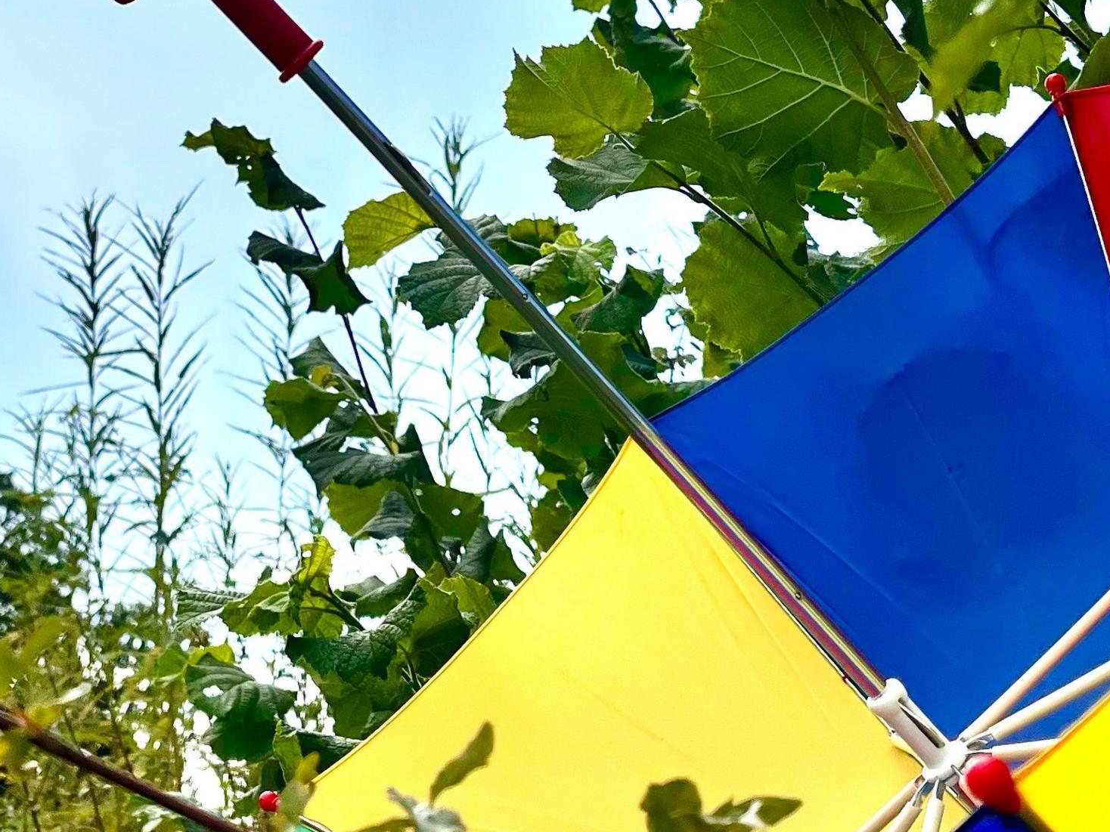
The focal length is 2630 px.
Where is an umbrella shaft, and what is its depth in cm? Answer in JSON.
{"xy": [584, 369], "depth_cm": 109.0}
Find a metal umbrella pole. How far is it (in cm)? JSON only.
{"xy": [401, 166], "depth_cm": 108.4}
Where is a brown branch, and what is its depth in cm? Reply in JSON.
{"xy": [160, 802], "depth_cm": 66.8}
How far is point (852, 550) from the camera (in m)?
1.254
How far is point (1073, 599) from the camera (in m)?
1.200
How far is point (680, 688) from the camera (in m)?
1.248
